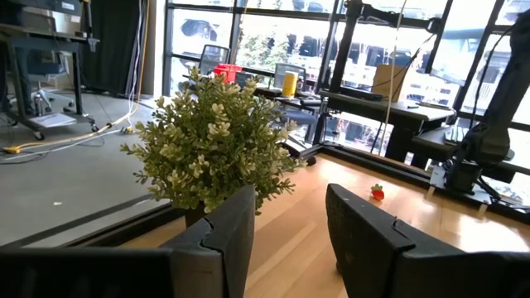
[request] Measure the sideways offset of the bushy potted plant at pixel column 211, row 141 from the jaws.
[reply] Left: 6.5 centimeters
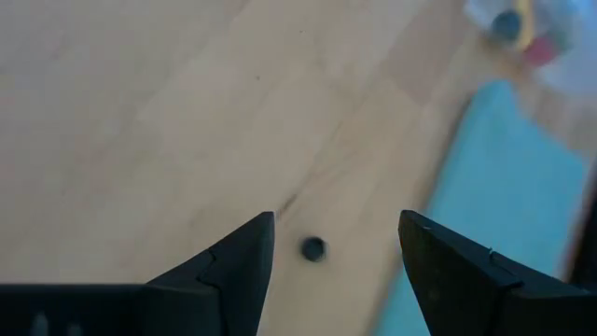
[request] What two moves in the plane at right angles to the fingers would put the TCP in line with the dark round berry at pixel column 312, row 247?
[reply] Left: 0.3 centimeters, down: 6.0 centimeters
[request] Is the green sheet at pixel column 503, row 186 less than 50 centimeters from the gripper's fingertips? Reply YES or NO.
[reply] YES
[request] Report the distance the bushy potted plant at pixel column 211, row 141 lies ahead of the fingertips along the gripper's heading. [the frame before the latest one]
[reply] Around 15.2 centimeters
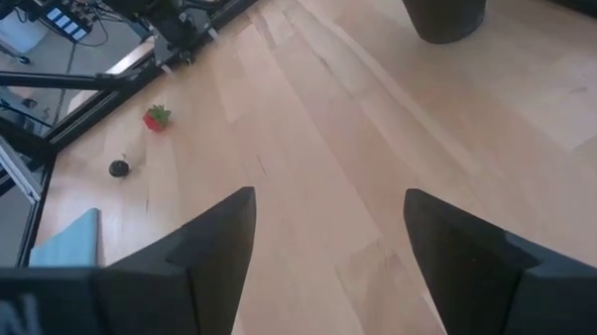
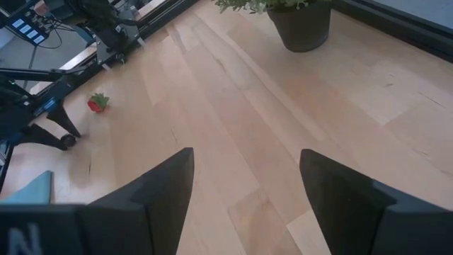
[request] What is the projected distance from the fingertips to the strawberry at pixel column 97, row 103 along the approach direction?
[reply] Around 35.2 centimeters
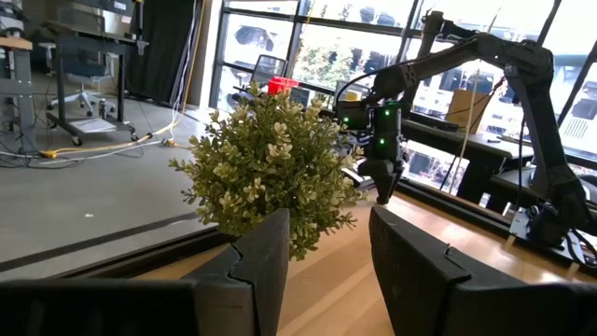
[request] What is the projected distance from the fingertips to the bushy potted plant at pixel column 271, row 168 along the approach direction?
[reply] Around 15.5 centimeters
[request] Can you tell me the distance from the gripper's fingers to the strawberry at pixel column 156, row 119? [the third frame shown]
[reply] Around 43.9 centimeters
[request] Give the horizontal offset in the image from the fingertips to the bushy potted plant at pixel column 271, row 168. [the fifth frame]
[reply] Left: 3.7 centimeters
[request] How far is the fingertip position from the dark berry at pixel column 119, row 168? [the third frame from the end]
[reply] Around 44.5 centimeters
